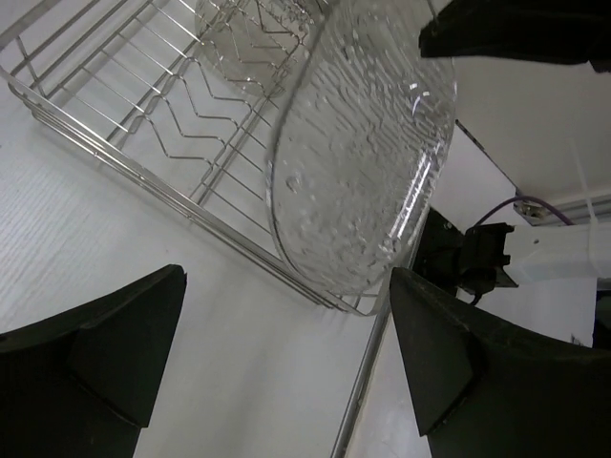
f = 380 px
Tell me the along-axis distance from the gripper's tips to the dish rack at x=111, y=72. 12.3 inches more.
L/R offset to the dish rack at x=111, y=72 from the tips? Approximately 8.0 inches left.
